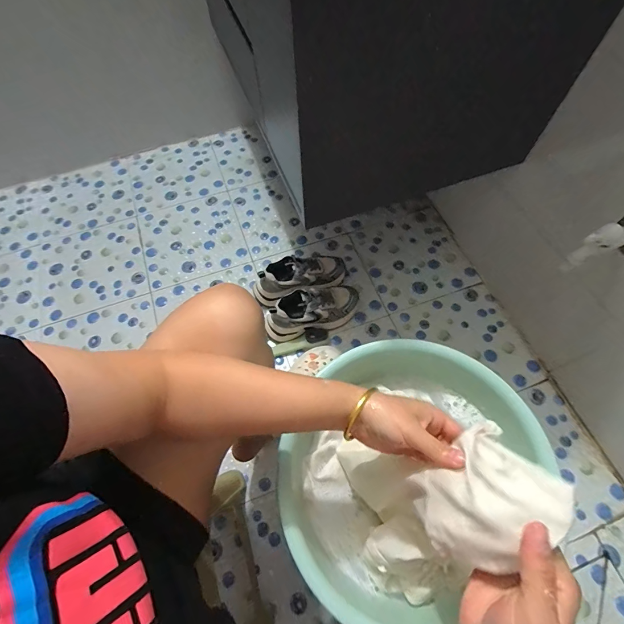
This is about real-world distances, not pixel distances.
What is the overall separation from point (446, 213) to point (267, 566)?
1.05m

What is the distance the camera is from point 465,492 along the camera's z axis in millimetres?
273

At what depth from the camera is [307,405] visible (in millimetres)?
328

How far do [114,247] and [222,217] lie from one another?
33.3 cm

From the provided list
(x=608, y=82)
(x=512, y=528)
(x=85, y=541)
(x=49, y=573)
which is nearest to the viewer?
(x=49, y=573)

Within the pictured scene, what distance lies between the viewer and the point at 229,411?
0.31 m

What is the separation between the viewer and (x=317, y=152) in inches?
21.37

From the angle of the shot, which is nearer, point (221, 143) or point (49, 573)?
point (49, 573)

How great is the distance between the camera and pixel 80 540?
7.75 inches

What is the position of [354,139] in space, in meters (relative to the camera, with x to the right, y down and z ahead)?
(0.069, -0.277, 0.554)

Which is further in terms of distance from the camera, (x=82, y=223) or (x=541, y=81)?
(x=82, y=223)

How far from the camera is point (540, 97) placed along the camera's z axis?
58.5 centimetres

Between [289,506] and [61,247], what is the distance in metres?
1.05

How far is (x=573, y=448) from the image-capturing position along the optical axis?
30.39 inches

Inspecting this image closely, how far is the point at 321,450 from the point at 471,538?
256mm

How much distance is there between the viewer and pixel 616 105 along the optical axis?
0.82m

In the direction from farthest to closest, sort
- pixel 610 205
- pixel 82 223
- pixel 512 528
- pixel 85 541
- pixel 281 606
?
pixel 82 223, pixel 610 205, pixel 281 606, pixel 512 528, pixel 85 541

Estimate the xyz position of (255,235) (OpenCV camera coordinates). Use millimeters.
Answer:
(-172, -233, 1050)

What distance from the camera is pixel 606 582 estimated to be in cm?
67.1

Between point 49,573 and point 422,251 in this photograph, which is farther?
point 422,251

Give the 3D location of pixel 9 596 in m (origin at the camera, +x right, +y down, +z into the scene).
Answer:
(-0.136, 0.129, 0.156)

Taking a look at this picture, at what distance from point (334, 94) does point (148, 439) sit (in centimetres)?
47.8

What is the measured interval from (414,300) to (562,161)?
1.755ft
